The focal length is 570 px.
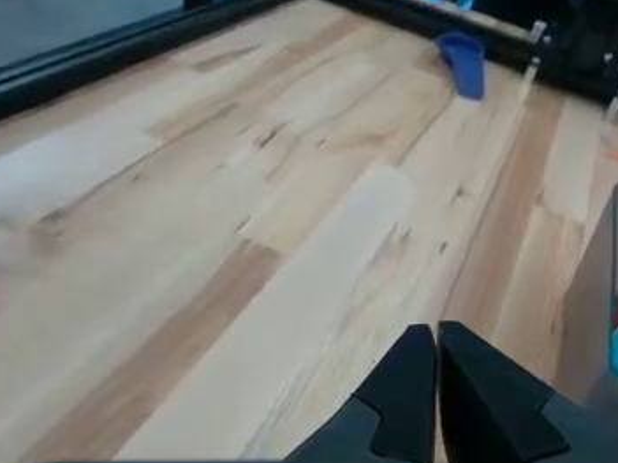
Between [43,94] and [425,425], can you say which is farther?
[43,94]

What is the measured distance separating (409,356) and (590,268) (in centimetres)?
28.4

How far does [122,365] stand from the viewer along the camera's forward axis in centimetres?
27.8

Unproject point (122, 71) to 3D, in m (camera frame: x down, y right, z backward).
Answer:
(-0.135, -0.155, -0.507)

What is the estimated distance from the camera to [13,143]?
400 millimetres

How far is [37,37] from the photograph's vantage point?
2.444 meters

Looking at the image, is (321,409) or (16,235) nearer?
(321,409)

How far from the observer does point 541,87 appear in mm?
661

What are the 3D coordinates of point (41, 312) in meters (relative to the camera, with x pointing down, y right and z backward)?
(0.040, -0.130, -0.296)

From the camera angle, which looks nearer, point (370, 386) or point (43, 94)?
point (370, 386)

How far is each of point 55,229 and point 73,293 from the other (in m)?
0.053

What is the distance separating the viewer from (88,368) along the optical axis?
27.4cm

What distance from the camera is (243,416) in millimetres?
265

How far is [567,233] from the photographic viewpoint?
424 mm

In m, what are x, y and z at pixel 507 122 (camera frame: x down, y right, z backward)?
(-0.111, 0.203, -0.564)

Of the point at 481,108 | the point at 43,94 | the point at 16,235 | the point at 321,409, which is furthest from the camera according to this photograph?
the point at 481,108

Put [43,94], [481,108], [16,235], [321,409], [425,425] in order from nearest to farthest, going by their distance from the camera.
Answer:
1. [425,425]
2. [321,409]
3. [16,235]
4. [43,94]
5. [481,108]

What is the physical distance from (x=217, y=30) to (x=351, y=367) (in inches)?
17.17

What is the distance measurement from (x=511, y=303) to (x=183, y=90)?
0.320m

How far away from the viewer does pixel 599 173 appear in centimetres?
51.1

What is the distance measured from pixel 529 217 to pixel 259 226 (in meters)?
0.213

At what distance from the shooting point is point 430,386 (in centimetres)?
7.5

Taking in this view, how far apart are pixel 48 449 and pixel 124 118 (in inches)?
10.64
